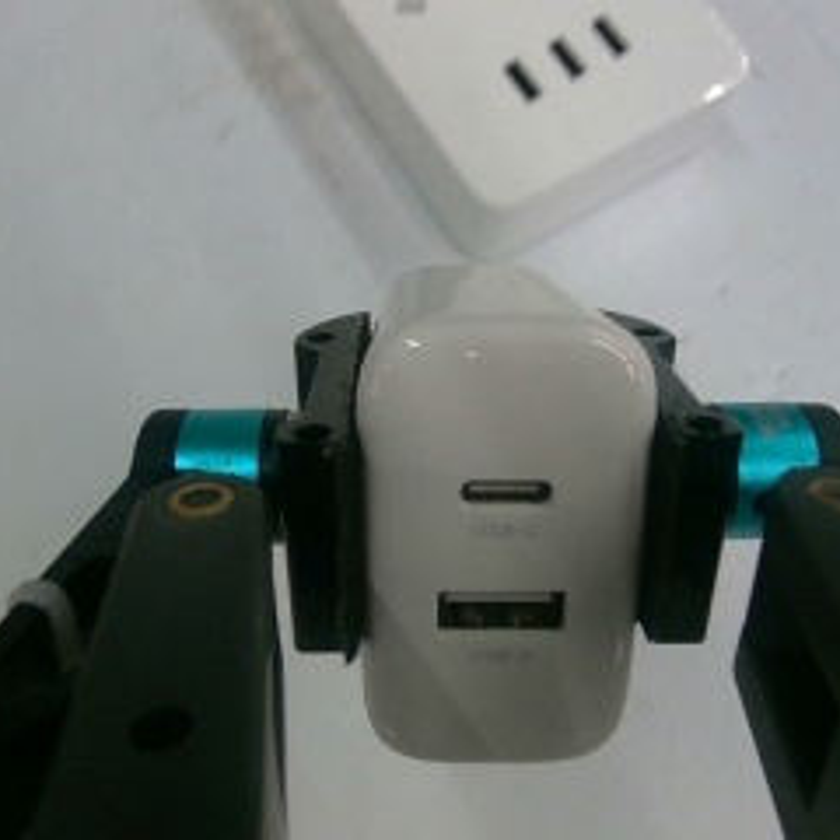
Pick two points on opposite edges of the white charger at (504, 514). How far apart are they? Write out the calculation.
True size ~ 3.2 cm
Endpoints: (369, 514), (642, 514)
Size in the image = 642 - 369 = 273 px
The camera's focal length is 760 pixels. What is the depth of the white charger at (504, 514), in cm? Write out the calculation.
Depth = focal length * true size / size in the image = 760 * 3.2 / 273 = 8.9 cm
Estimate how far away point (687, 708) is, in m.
0.187
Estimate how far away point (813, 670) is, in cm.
6.6
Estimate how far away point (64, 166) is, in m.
0.214
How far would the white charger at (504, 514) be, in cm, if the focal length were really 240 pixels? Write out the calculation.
Depth = focal length * true size / size in the image = 240 * 3.2 / 273 = 2.8 cm
